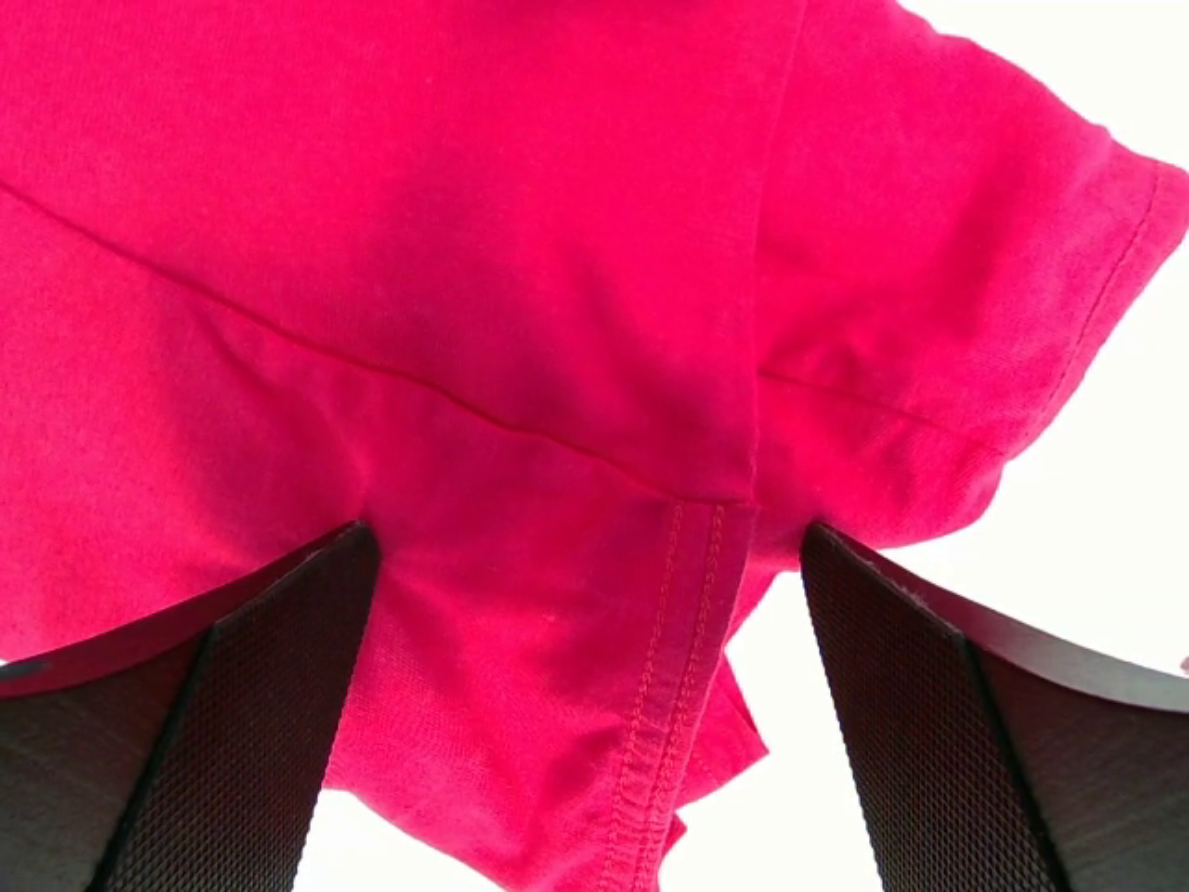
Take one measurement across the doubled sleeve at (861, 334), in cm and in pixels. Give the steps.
True size ~ 9.6 cm
Edge pixels: (758, 499), (1024, 74)
Size in the image = sqrt((1024 - 758)**2 + (499 - 74)**2) = 501 px
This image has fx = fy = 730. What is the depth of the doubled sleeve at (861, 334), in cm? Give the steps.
Depth = focal length * true size / size in the image = 730 * 9.6 / 501 = 14.0 cm
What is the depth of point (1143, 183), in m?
0.14
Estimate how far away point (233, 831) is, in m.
0.09
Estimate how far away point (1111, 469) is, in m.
0.20
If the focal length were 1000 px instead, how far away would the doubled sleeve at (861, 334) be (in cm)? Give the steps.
Depth = focal length * true size / size in the image = 1000 * 9.6 / 501 = 19.2 cm
